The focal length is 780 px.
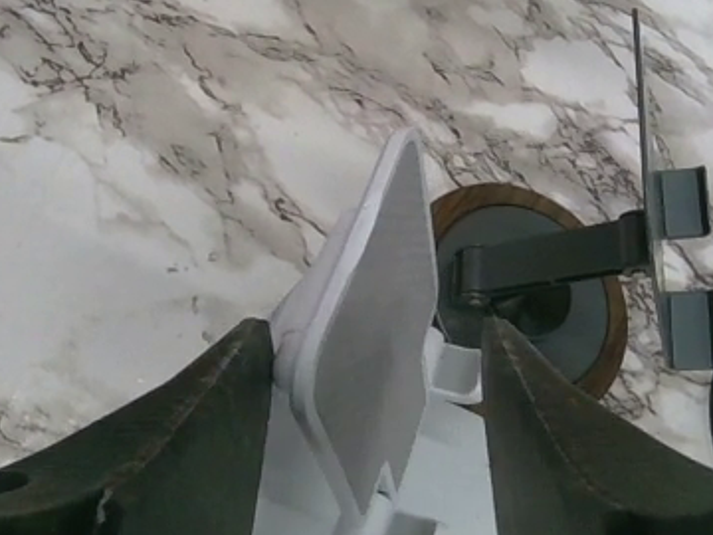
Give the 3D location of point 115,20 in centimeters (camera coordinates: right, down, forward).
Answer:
(-8.7, -9.0, 28.5)

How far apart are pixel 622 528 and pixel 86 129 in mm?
248

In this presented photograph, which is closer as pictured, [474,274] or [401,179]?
[401,179]

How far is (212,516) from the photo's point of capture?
0.345 ft

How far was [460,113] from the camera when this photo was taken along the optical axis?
1.024 ft

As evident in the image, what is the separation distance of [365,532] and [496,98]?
0.638ft

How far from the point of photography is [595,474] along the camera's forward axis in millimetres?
76

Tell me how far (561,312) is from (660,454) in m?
0.201

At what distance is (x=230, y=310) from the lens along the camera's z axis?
0.258m

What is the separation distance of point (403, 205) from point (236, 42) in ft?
0.558

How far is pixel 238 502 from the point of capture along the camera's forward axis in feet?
0.394

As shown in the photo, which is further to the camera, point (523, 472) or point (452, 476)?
point (452, 476)

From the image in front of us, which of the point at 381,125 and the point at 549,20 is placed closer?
the point at 381,125

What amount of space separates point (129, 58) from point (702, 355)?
0.218 meters

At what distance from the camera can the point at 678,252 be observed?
0.318 meters

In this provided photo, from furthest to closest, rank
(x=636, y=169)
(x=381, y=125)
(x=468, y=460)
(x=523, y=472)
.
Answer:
(x=636, y=169), (x=381, y=125), (x=468, y=460), (x=523, y=472)

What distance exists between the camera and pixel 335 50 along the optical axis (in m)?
0.306

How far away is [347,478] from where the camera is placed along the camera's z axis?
152 mm

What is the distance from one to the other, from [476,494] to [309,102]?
153 millimetres

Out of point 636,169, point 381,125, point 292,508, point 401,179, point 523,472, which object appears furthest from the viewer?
point 636,169

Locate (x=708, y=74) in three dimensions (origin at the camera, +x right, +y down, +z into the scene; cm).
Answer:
(17.1, -9.4, 36.3)

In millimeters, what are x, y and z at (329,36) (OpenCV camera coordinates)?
(-10, -92, 308)

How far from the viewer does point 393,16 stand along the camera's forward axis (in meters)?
0.321
